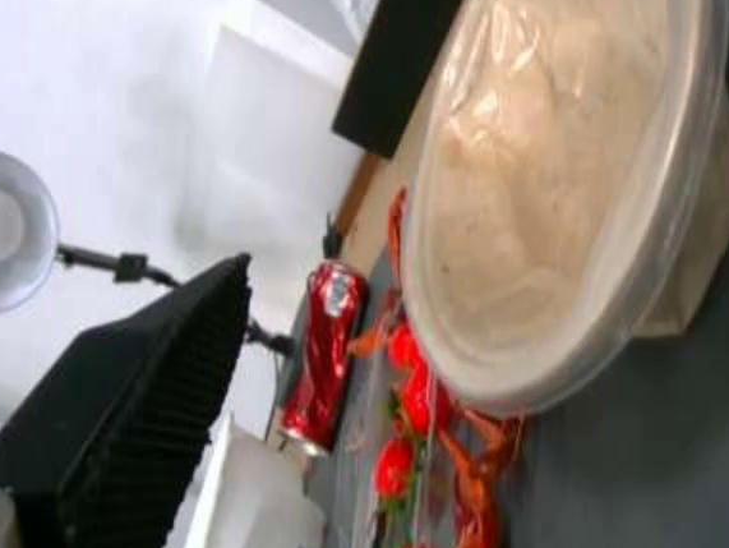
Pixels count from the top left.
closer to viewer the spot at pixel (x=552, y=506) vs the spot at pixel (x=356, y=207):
spot at pixel (x=552, y=506)
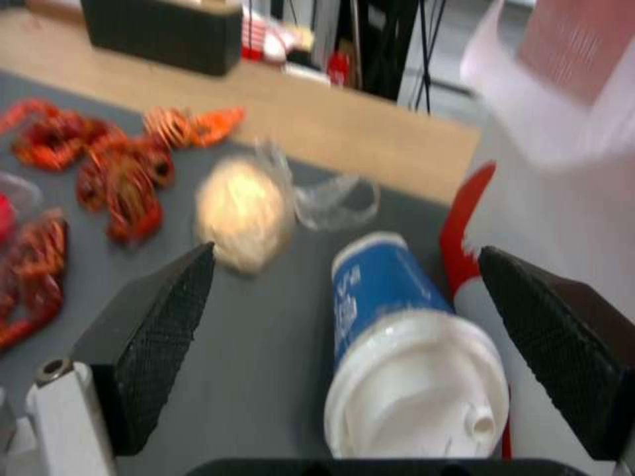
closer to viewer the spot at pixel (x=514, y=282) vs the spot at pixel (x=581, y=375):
spot at pixel (x=581, y=375)
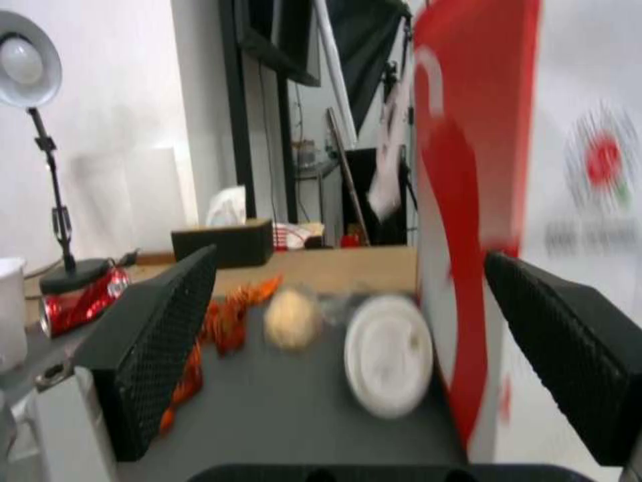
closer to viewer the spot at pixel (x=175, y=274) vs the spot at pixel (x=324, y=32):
spot at pixel (x=175, y=274)
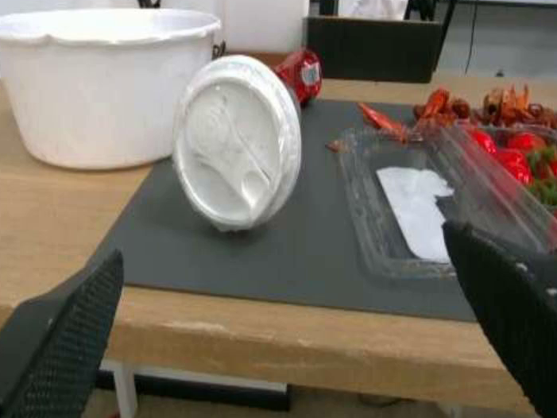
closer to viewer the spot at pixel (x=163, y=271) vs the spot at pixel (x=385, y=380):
spot at pixel (x=385, y=380)
